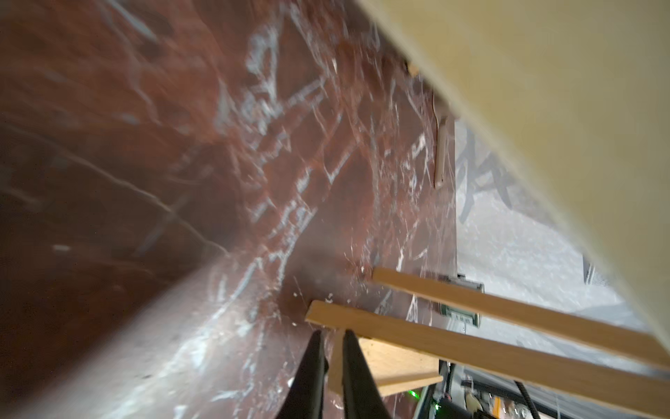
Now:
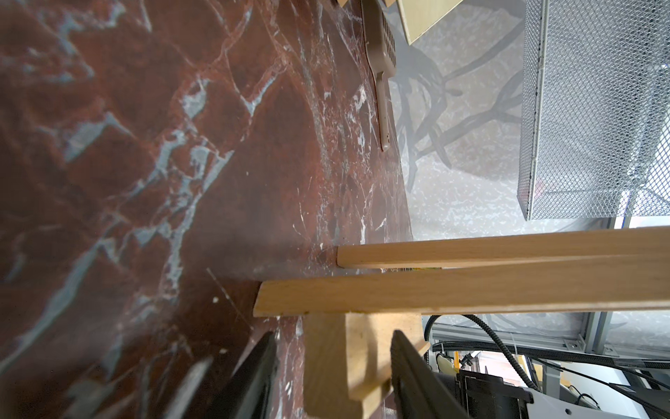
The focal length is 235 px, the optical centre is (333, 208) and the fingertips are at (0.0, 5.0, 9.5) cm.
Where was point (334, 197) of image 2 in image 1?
[379, 233]
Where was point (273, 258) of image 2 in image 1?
[329, 274]
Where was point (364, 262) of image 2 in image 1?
[388, 282]
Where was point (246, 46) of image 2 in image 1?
[335, 139]
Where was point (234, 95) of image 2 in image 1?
[323, 173]
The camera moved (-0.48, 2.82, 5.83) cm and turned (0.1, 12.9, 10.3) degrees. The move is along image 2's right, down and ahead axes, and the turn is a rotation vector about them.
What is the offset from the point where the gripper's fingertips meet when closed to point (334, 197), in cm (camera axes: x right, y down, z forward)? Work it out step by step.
Same point in image 1: (379, 233)
Lens distortion: small, but non-square pixels can throw off triangulation
Estimated depth ≈ 18.6 cm
Right of the camera = (x - centre x) * depth / focal length = (334 - 333) * 18.6 / 235 = 0.1 cm
Down from the camera = (y - centre y) * depth / focal length = (197 - 208) * 18.6 / 235 = -0.9 cm
From the fingertips = (right, down, depth) - fingertips = (0.1, -0.9, 18.6) - (0.0, 5.0, 9.5) = (0.1, -5.9, 9.1) cm
Between the fingers? no
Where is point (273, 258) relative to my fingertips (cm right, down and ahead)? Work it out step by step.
Same point in image 1: (329, 274)
Lens distortion: small, but non-square pixels can throw off triangulation
Estimated depth ≈ 11.8 cm
Right of the camera ≈ -3.0 cm
Down from the camera ≈ 2.3 cm
From the fingertips = (right, down, depth) - fingertips = (-3.0, 2.3, 11.8) - (0.0, 5.0, 9.5) = (-3.0, -2.7, 2.3) cm
Between the fingers? no
